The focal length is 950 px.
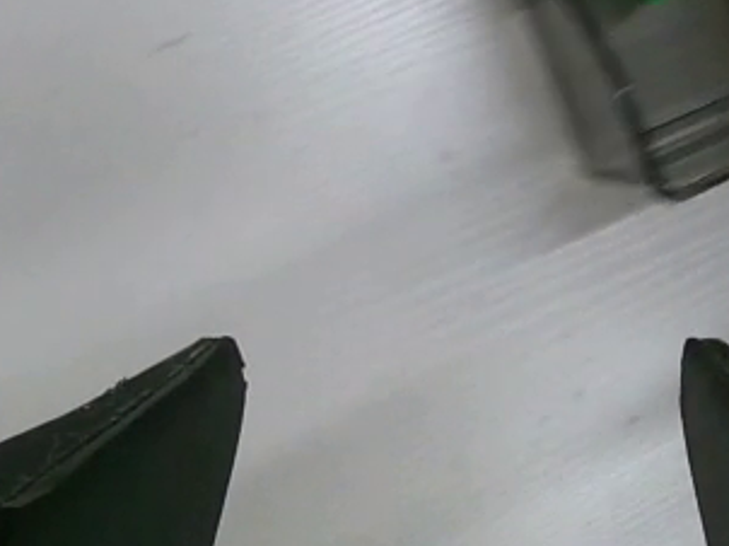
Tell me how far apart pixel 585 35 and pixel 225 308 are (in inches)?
4.98

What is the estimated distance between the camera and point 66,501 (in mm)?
94

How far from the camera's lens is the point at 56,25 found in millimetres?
265

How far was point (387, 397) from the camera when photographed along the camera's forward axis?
11.19 inches

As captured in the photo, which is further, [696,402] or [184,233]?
[184,233]

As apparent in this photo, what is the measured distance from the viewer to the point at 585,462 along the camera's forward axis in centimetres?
29.2

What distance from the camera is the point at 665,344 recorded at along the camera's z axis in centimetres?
29.0

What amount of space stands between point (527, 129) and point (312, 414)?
0.346 ft

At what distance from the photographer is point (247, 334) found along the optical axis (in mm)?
279

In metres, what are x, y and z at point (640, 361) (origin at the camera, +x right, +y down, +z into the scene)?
(0.087, 0.028, 0.290)

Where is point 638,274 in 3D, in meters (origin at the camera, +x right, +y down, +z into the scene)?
(0.085, 0.000, 0.287)

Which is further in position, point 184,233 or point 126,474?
point 184,233

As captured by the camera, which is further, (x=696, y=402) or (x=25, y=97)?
(x=25, y=97)

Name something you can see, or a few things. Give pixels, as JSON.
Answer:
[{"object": "dark grey container", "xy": [727, 122]}]

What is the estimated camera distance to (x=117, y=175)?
27.1 centimetres

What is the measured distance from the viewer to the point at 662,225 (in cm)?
28.6

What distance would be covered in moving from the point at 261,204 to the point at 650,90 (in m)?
0.121

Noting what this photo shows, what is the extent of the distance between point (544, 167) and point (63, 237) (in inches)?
5.42
